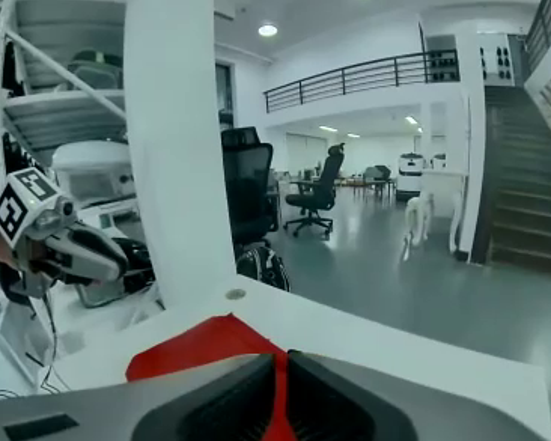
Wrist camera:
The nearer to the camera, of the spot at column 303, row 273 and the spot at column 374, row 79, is the spot at column 303, row 273.
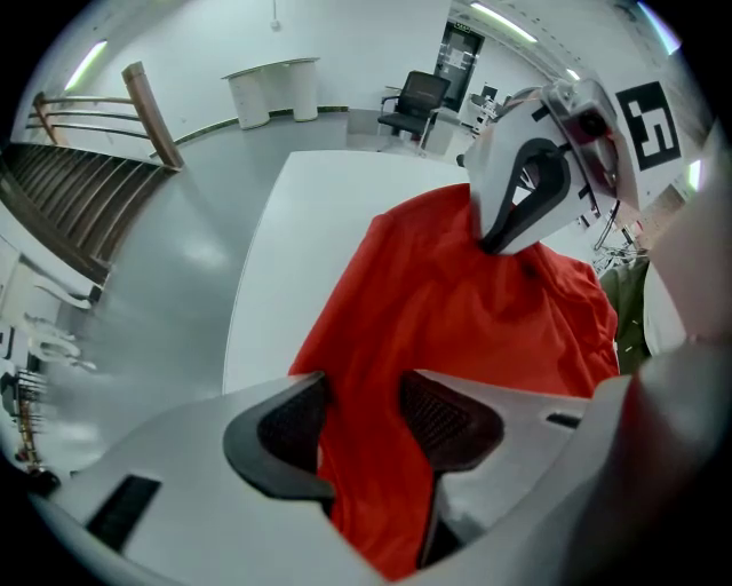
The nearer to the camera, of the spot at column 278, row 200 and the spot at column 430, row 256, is the spot at column 430, row 256.
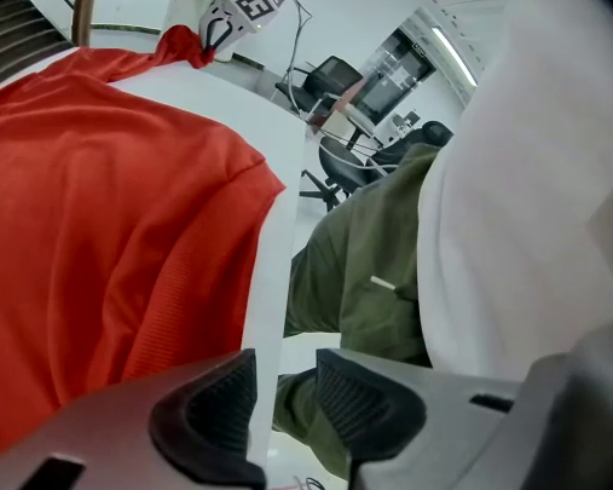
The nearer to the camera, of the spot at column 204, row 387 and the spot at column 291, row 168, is the spot at column 204, row 387.
